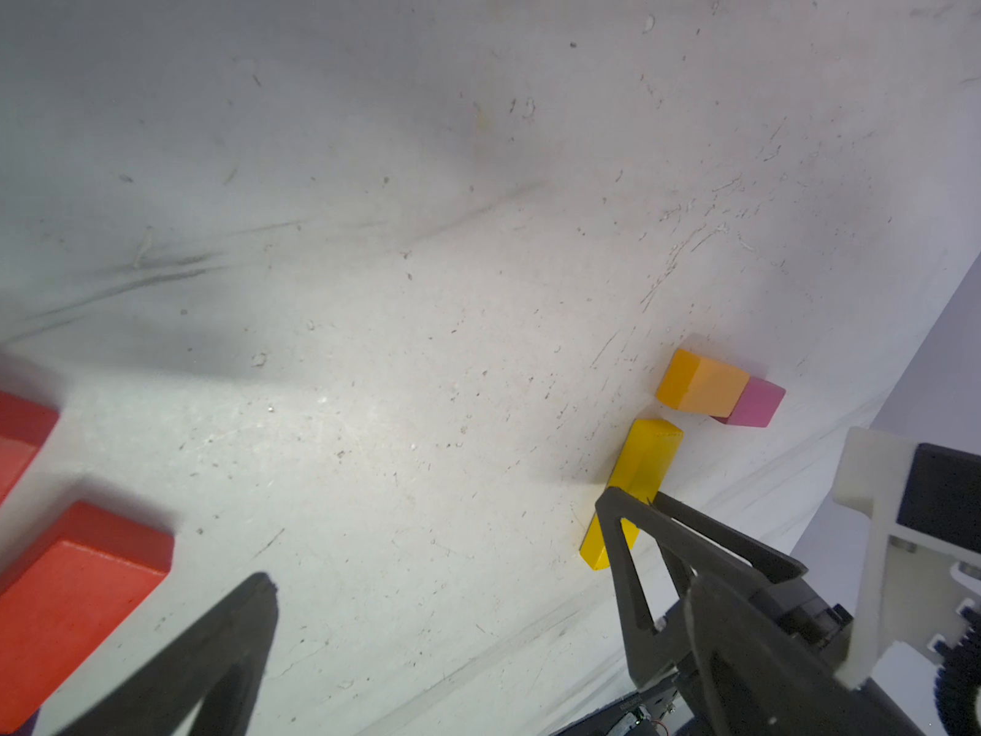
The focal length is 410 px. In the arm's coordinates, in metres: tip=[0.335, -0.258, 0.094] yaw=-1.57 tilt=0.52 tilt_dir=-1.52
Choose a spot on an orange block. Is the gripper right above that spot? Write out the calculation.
Orange block: pixel (36, 624)
Spot straight below the gripper: (386, 428)
Offset right in the image ≈ -0.099 m
Offset up in the image ≈ -0.018 m
Image right, in the arm's axes = (cos(yaw), sin(yaw)) = (cos(-1.57), sin(-1.57)) = (0.001, -1.000)
Image up, in the arm's axes = (-sin(yaw), cos(yaw)) = (1.000, 0.001)
Move = offset right × image right + offset up × image up = -0.099 × (0.001, -1.000) + (-0.018) × (1.000, 0.001) = (-0.018, 0.099) m
New position = tip + move = (0.335, -0.258) + (-0.018, 0.099) = (0.317, -0.159) m
Length of the move = √((-0.018)² + 0.099²) = 0.101 m
Lined up (within 0.02 m)? 0.101 ≥ 0.02, so no
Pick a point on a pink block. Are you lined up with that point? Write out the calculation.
Pink block: pixel (759, 400)
Spot straight below the gripper: (386, 428)
Offset right in the image ≈ 0.239 m
Offset up in the image ≈ -0.050 m (as if seen from straight overhead; perspective puts the point's pixel above the landing spot)
Image right, in the arm's axes = (cos(yaw), sin(yaw)) = (cos(-1.57), sin(-1.57)) = (0.001, -1.000)
Image up, in the arm's axes = (-sin(yaw), cos(yaw)) = (1.000, 0.001)
Move = offset right × image right + offset up × image up = 0.239 × (0.001, -1.000) + (-0.050) × (1.000, 0.001) = (-0.050, -0.239) m
New position = tip + move = (0.335, -0.258) + (-0.050, -0.239) = (0.285, -0.497) m
Length of the move = √((-0.050)² + (-0.239)²) = 0.244 m
Lined up (within 0.02 m)? 0.244 ≥ 0.02, so no
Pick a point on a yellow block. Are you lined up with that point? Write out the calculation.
Yellow block: pixel (702, 387)
Spot straight below the gripper: (386, 428)
Offset right in the image ≈ 0.169 m
Offset up in the image ≈ -0.022 m (as if seen from straight overhead; perspective puts the point's pixel above the landing spot)
Image right, in the arm's axes = (cos(yaw), sin(yaw)) = (cos(-1.57), sin(-1.57)) = (0.001, -1.000)
Image up, in the arm's axes = (-sin(yaw), cos(yaw)) = (1.000, 0.001)
Move = offset right × image right + offset up × image up = 0.169 × (0.001, -1.000) + (-0.022) × (1.000, 0.001) = (-0.022, -0.169) m
New position = tip + move = (0.335, -0.258) + (-0.022, -0.169) = (0.313, -0.427) m
Length of the move = √((-0.022)² + (-0.169)²) = 0.170 m
Lined up (within 0.02 m)? 0.170 ≥ 0.02, so no
